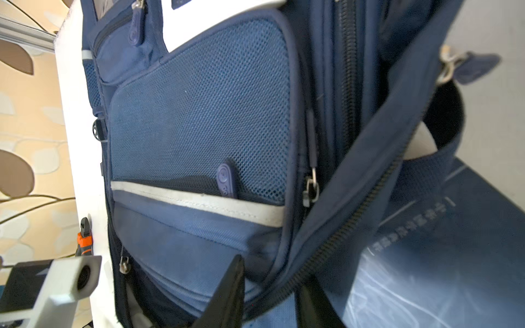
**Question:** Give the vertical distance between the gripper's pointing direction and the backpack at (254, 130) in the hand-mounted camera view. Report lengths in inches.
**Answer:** 2.3 inches up

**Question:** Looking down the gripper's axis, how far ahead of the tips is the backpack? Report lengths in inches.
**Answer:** About 1.2 inches

